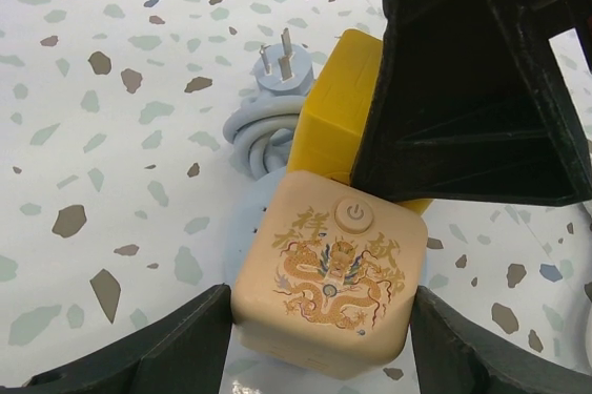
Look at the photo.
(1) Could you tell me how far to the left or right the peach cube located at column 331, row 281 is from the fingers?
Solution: right: 0.5 cm
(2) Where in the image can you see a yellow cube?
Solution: column 337, row 119
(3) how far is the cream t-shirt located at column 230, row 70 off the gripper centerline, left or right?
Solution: cream t-shirt not found
